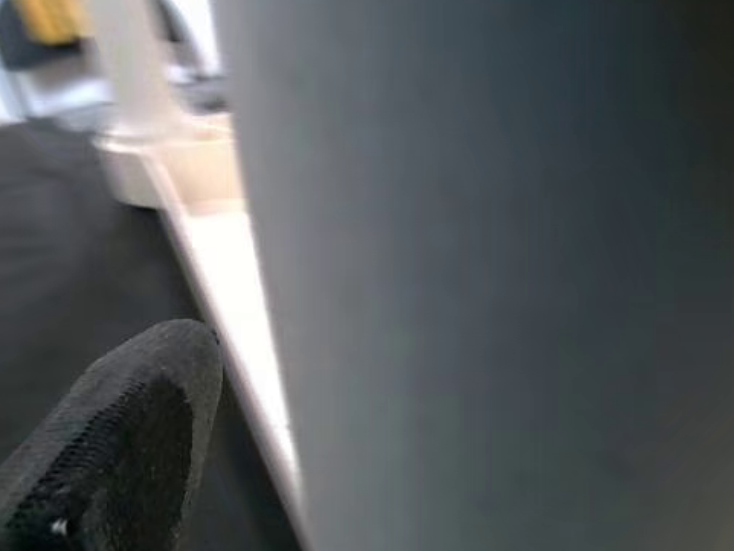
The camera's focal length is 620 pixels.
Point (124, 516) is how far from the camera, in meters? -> 0.066 m.
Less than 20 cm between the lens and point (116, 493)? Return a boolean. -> True
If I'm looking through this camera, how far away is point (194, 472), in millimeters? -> 82 mm.
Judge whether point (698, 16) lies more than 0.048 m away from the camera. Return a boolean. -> False
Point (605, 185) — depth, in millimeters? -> 40 mm.
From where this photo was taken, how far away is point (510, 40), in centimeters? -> 5.4 cm.
